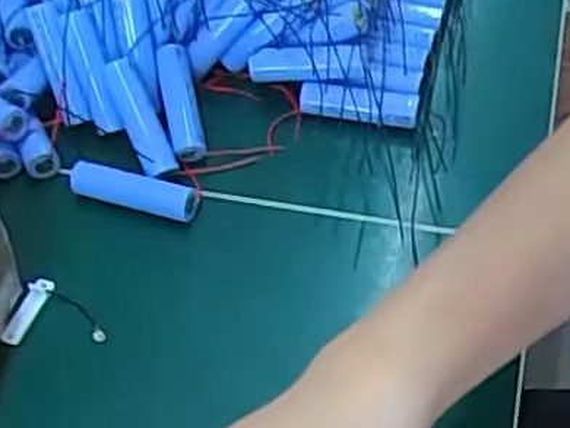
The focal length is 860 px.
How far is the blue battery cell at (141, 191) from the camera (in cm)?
45.1
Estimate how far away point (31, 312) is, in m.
0.418
